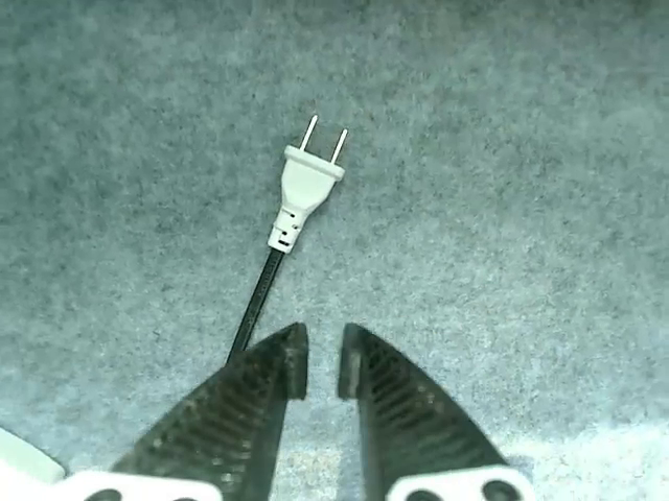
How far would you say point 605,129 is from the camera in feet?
0.676

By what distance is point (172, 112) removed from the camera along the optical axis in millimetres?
183

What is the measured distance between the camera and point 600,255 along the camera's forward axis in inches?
8.08

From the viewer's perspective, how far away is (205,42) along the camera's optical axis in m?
0.185

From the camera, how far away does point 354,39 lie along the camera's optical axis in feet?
0.631

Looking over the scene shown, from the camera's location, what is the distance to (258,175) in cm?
18.7

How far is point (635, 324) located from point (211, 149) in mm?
194

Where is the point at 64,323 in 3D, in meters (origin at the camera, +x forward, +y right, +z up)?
(0.178, -0.106, -0.027)

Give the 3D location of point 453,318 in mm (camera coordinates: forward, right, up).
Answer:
(197, 45, -28)

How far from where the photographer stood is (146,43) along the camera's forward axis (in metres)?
0.182

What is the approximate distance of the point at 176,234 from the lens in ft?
0.601

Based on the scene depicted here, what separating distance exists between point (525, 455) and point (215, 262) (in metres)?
0.152

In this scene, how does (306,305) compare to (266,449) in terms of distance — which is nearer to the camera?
(266,449)

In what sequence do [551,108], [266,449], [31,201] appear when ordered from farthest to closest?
1. [551,108]
2. [31,201]
3. [266,449]

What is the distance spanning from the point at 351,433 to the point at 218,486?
0.122 meters

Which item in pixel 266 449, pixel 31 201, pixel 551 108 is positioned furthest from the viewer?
pixel 551 108

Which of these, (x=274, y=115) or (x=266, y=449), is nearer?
(x=266, y=449)

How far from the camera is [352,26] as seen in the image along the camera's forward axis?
0.192 m

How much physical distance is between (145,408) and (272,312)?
2.35 inches

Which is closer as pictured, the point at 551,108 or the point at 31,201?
the point at 31,201

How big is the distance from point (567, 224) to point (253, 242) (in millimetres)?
133

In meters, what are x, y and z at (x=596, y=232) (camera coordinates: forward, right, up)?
(0.205, 0.108, 0.008)

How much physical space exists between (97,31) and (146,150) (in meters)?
0.048
